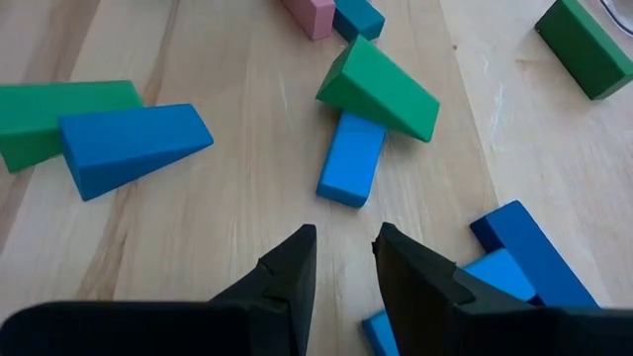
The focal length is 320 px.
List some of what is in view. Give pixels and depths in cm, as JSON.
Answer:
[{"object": "blue bar", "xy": [351, 159], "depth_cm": 15.8}, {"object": "green wedge", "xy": [381, 83], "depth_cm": 16.0}]

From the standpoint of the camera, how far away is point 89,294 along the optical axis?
13.1 centimetres

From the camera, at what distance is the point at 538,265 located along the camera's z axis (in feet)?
0.484

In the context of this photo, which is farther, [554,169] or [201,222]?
[554,169]

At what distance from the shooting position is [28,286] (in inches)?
5.07

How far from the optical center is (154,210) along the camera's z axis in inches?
5.87

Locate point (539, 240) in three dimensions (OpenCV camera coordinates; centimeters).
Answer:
(10.7, 2.9, 15.3)

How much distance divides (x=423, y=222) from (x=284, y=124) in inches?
3.60

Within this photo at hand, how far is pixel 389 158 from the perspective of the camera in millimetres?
178

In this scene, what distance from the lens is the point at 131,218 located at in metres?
0.146

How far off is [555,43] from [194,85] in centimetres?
25.6

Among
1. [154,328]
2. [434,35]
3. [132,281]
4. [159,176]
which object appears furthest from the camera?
[434,35]

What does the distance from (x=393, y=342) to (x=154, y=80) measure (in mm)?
180

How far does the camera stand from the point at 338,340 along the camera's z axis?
13.6 centimetres

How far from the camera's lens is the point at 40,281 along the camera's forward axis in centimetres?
13.0

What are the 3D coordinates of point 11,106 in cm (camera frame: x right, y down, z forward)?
(-13.4, -3.3, 13.9)

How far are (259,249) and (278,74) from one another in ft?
0.349

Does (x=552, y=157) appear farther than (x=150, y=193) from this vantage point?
Yes
